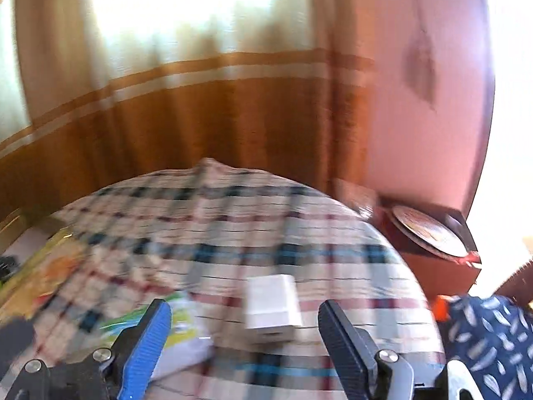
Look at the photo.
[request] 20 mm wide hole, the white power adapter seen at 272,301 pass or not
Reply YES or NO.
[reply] NO.
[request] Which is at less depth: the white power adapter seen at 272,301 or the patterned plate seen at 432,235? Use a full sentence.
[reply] Weighing the white power adapter seen at 272,301 against the patterned plate seen at 432,235 for camera distance, the nearer is the white power adapter.
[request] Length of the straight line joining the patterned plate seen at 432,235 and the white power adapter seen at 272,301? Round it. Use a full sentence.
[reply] The real-world distance between the patterned plate seen at 432,235 and the white power adapter seen at 272,301 is approximately 60 cm.
